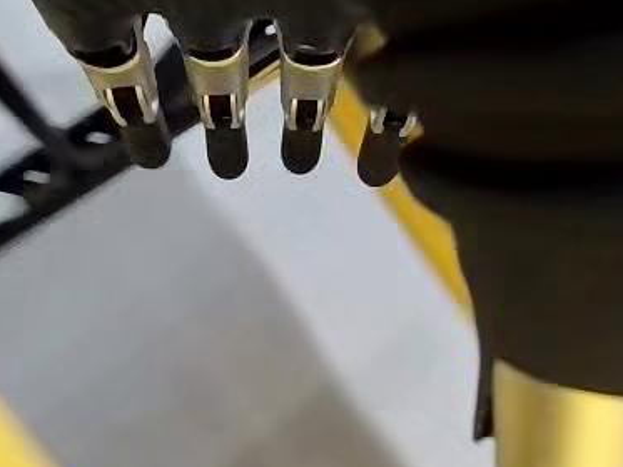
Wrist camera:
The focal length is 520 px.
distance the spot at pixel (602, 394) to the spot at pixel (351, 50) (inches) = 5.5
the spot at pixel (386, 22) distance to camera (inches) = 2.6
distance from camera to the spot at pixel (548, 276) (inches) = 2.6
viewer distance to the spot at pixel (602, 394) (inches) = 2.8
